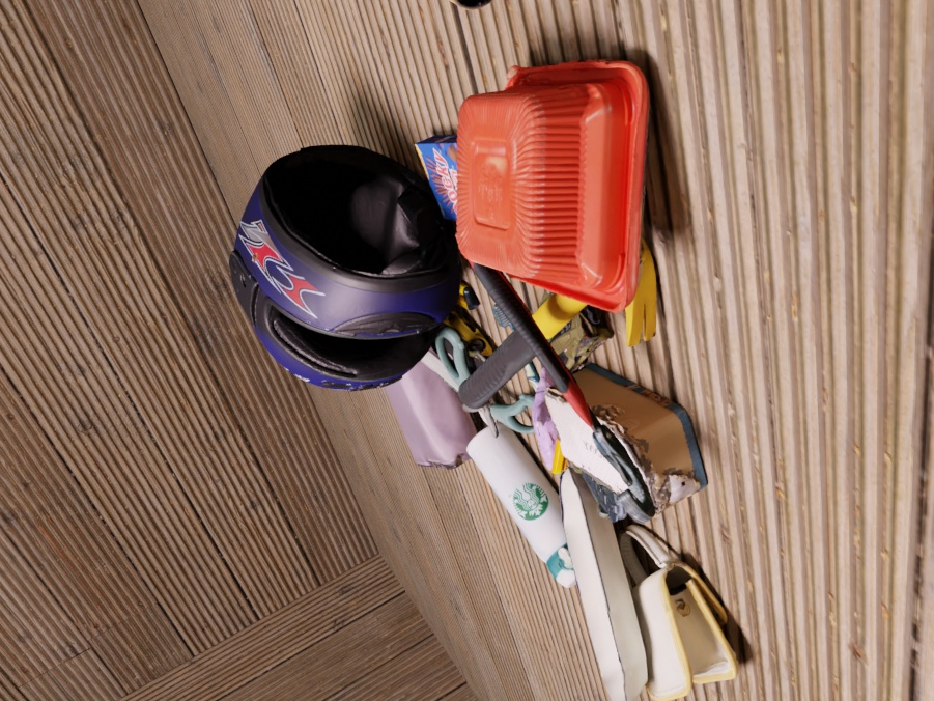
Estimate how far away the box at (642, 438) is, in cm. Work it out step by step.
Edges: (578, 369), (673, 505)
Physical span parallel to the image plane ≈ 14.8 cm
Apparent span = √((673 - 578)² + (505 - 369)²) = 166 px
Focal length ≈ 950 px
Distance = focal length · physical span / apparent span = 950 · 14.8 / 166 = 84.7 cm
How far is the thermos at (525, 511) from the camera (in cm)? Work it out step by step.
Edges: (474, 435), (574, 584)
Physical span parallel to the image plane ≈ 22.5 cm
Apparent span = √((574 - 474)² + (584 - 435)²) = 179 px
Distance = focal length · physical span / apparent span = 950 · 22.5 / 179 = 119.4 cm
